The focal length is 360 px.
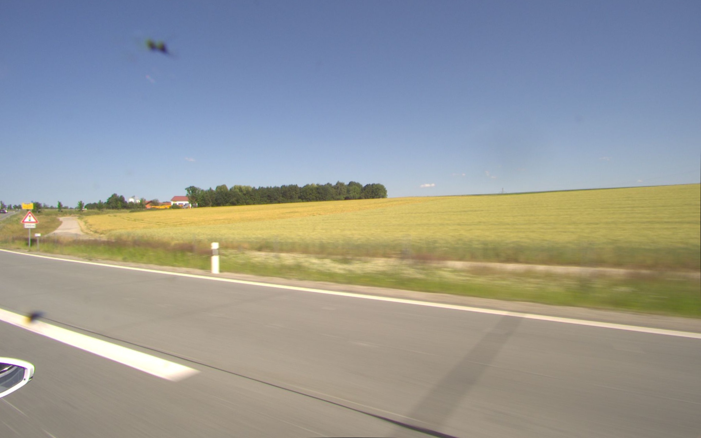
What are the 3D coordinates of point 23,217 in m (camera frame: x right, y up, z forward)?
(-29.17, 0.67, 31.90)

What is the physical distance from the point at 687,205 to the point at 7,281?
67.9m

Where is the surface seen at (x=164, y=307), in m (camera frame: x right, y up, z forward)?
(-3.59, -1.52, 6.90)

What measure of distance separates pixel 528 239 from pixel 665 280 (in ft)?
49.8

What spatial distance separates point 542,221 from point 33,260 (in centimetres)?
4108

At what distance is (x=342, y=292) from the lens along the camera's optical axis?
856cm

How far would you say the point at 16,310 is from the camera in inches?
265

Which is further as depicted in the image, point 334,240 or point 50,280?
point 334,240

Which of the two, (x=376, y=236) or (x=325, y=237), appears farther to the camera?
(x=325, y=237)

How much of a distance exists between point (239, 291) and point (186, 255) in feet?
32.4

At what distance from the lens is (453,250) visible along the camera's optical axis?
23.5m

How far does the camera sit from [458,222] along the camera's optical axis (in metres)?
41.5

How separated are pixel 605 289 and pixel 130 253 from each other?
70.8ft

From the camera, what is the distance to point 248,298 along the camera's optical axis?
7775 millimetres

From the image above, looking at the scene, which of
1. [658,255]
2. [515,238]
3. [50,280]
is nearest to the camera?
[50,280]

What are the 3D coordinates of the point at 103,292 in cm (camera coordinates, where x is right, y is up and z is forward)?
(-594, -154, 862)

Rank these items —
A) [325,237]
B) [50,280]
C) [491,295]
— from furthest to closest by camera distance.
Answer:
[325,237], [50,280], [491,295]

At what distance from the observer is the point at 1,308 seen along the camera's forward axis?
22.5 feet

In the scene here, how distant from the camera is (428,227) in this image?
117 feet

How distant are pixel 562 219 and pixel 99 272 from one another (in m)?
40.1

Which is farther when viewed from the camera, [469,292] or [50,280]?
[50,280]

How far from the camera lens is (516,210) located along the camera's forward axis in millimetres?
58756

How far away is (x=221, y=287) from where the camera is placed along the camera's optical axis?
30.4ft
